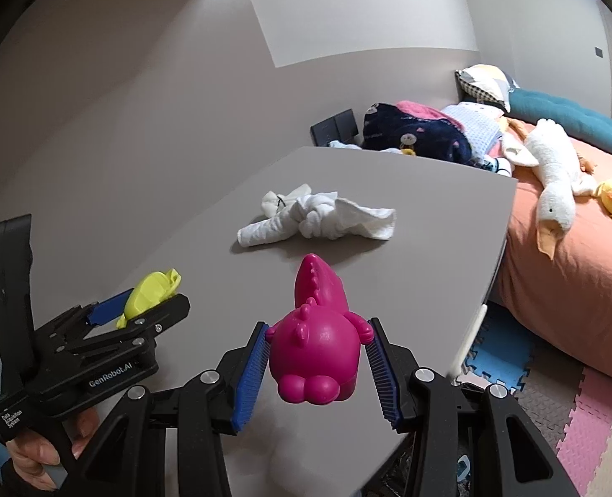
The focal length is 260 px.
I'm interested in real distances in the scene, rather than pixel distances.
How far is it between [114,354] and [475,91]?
6.384 feet

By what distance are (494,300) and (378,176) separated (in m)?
0.726

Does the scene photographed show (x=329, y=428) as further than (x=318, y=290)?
Yes

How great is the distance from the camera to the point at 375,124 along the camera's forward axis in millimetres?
629

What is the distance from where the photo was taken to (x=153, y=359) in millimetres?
109

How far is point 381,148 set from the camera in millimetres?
629

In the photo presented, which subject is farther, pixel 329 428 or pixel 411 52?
pixel 411 52

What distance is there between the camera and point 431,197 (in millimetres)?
311

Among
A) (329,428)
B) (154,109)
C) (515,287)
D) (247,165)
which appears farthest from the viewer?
(515,287)

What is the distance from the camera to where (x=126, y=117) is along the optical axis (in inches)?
12.67

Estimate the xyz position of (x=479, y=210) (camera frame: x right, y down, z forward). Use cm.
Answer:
(21.5, -5.1, 26.5)

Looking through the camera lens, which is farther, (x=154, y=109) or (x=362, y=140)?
(x=362, y=140)

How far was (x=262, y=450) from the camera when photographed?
5.84 inches

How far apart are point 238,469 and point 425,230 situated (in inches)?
11.84

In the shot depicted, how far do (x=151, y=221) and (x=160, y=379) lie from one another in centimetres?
31.0

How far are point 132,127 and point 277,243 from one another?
1.116 feet

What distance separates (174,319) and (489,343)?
103.3 cm

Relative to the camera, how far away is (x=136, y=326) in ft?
0.398

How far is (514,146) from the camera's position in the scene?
27.18 inches

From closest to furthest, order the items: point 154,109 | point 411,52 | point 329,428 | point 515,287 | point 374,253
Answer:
point 329,428 < point 374,253 < point 154,109 < point 515,287 < point 411,52

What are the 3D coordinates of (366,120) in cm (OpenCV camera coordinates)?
(16.6, -36.5, 65.0)

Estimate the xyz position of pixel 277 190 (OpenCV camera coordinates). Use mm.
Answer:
(-52, -106, 459)

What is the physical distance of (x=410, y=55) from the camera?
31.39 inches
